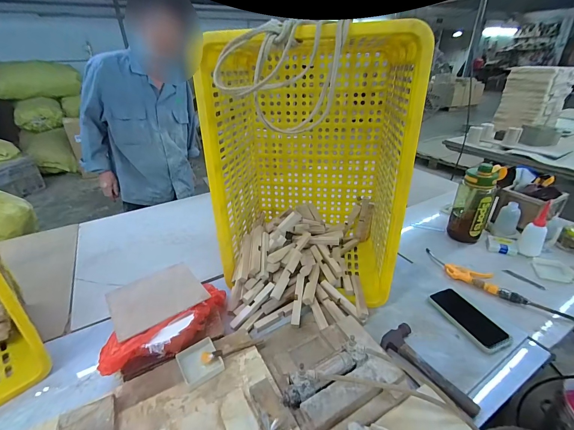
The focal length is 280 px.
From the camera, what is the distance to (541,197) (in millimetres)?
896

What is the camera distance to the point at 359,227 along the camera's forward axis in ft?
3.007

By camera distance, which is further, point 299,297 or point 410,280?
point 410,280

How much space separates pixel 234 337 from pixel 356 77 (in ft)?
2.303

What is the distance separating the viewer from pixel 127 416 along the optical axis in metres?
0.473

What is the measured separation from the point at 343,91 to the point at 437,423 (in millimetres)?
744

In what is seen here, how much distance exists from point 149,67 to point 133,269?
2.689 ft

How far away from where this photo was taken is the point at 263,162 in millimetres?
892

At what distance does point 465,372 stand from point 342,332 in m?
0.248

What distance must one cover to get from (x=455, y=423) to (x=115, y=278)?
882mm

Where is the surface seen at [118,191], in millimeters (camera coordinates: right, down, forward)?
(-765, -105, 1282)

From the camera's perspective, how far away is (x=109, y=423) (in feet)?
1.469

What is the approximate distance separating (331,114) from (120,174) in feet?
3.262

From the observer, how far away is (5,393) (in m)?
0.551

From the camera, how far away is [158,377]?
0.534m

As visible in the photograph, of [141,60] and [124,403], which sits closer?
[124,403]

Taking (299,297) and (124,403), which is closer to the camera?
(124,403)

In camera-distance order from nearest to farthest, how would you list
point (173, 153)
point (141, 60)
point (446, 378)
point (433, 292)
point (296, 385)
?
point (296, 385), point (446, 378), point (433, 292), point (141, 60), point (173, 153)

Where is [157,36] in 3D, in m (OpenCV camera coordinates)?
(-0.522, -0.719, 1.140)

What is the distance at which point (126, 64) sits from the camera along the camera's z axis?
3.755 feet

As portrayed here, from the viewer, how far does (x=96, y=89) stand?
1.129m

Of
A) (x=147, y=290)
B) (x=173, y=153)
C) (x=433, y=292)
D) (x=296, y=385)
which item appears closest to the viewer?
(x=296, y=385)

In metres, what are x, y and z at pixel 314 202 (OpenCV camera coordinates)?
(0.091, -0.042, 0.920)
